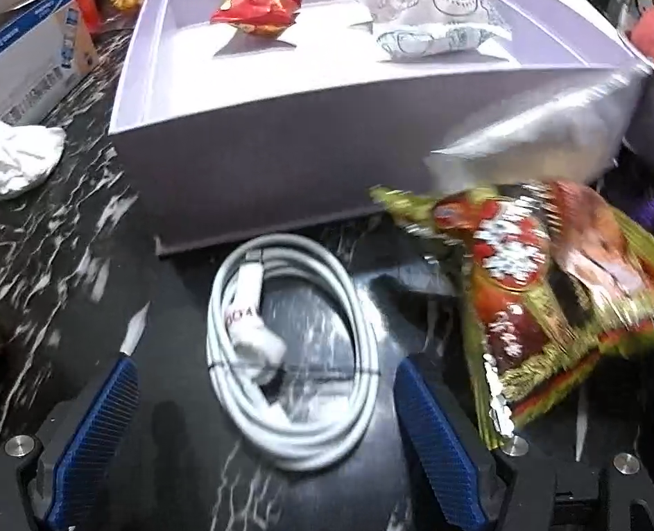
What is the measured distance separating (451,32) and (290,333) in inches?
7.60

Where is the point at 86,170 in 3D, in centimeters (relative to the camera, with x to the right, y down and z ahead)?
(-12.3, -4.9, 19.1)

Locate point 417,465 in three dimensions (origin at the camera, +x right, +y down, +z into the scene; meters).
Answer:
(0.028, 0.058, 0.113)

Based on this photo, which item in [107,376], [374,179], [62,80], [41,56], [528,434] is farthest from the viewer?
[62,80]

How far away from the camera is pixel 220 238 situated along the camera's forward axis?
158 millimetres

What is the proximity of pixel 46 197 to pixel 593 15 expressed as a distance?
384 millimetres

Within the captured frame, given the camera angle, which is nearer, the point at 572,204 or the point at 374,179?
the point at 572,204

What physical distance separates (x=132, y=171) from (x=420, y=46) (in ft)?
0.585

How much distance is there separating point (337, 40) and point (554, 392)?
23.4 cm

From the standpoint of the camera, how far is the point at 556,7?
18.0 cm

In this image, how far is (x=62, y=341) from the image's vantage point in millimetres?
135

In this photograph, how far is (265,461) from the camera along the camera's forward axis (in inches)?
4.51

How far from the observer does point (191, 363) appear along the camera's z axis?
133 mm

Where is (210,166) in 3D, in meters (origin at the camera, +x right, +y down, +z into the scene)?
(-0.037, -0.032, 0.130)

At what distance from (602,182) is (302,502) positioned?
0.188 meters

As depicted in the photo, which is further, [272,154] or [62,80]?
[62,80]

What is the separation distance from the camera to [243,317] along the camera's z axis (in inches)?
4.97

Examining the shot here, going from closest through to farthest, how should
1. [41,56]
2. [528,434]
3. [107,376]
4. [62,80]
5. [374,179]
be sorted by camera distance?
[107,376]
[528,434]
[374,179]
[41,56]
[62,80]

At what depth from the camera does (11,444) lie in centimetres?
6.4

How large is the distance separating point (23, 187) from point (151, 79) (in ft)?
0.291

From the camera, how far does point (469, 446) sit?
0.260ft

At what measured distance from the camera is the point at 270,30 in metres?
0.238

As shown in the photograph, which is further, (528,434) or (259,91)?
(259,91)
